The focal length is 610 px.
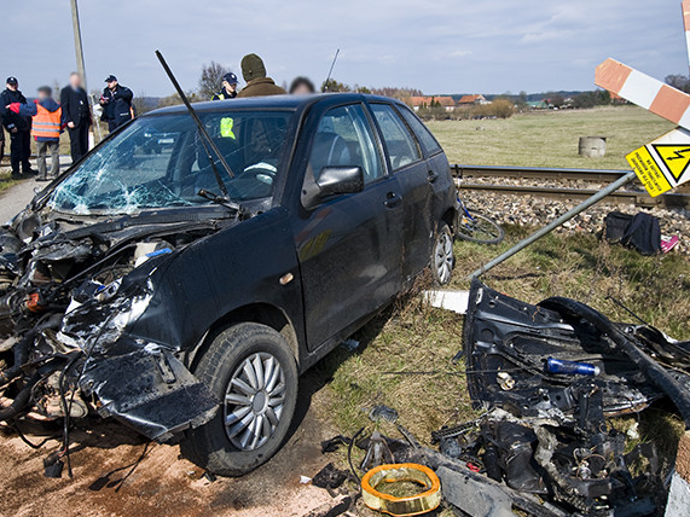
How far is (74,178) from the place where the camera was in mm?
4395

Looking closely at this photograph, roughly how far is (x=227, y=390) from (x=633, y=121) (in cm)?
3807

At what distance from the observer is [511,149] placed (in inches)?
838

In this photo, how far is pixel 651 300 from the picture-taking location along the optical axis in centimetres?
552

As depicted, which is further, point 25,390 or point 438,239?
point 438,239

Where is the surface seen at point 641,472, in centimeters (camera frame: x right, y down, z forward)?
(158, 115, 325)

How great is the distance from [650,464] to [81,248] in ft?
10.5

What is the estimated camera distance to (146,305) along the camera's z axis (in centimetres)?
280

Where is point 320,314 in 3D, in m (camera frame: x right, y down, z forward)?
(-0.15, 0.35, 3.81)

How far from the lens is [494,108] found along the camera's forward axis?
159ft

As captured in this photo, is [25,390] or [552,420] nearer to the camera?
[25,390]

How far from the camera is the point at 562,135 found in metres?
27.4

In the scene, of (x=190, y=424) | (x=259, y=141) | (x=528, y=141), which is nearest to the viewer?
(x=190, y=424)

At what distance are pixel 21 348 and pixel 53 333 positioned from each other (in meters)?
0.15

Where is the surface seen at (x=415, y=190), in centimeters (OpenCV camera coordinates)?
(58, -56, 504)

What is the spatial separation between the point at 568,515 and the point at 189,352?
1.97m

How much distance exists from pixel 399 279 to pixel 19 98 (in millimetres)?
11820

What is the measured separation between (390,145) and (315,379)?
1.98 m

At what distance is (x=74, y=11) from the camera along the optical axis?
562 inches

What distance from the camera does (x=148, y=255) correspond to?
10.3ft

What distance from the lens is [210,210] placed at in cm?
353

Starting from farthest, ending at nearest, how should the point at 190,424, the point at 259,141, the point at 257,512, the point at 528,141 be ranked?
the point at 528,141 → the point at 259,141 → the point at 257,512 → the point at 190,424

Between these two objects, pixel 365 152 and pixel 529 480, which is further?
pixel 365 152
